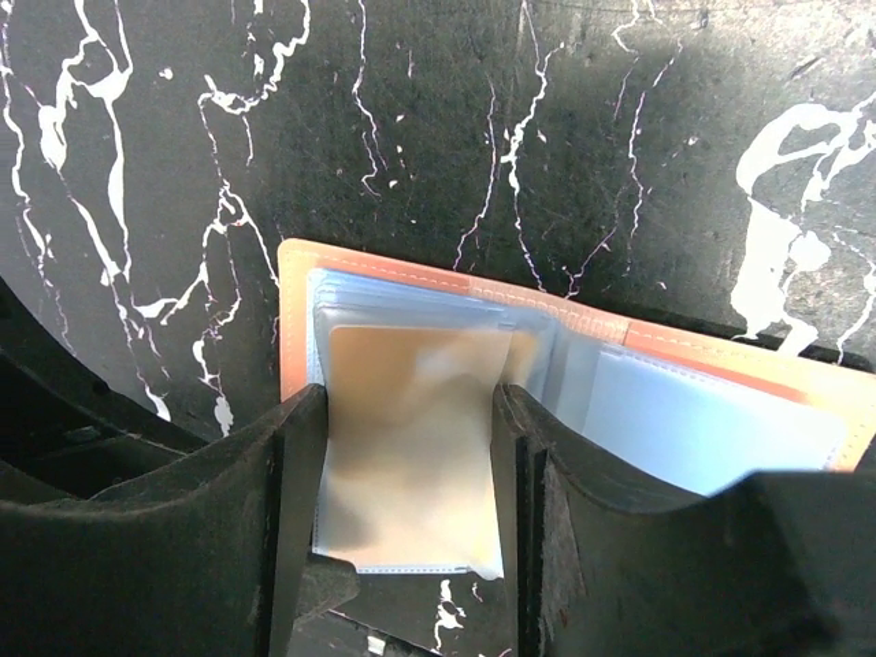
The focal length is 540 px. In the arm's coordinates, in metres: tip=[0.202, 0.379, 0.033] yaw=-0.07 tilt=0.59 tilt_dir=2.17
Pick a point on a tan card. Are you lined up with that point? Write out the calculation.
Tan card: pixel (411, 411)
Going straight down, the gripper lands at: (409, 394)
Gap right in the image ≈ 0.000 m
Gap up in the image ≈ -0.005 m
Image right, in the arm's axes = (cos(yaw), sin(yaw)) = (cos(-0.07), sin(-0.07)) = (0.998, -0.070)
Image up, in the arm's axes = (-sin(yaw), cos(yaw)) = (0.070, 0.998)
Move = gap right * image right + gap up * image up = 0.000 * (0.998, -0.070) + (-0.005) * (0.070, 0.998) = (0.000, -0.005) m
Target = tip + move = (0.202, 0.379) + (0.000, -0.005) = (0.202, 0.374) m
Distance to move = sqrt(0.000^2 + (-0.005)^2) = 0.005 m
Lined up (within 0.02 m)? 0.005 < 0.02, so yes
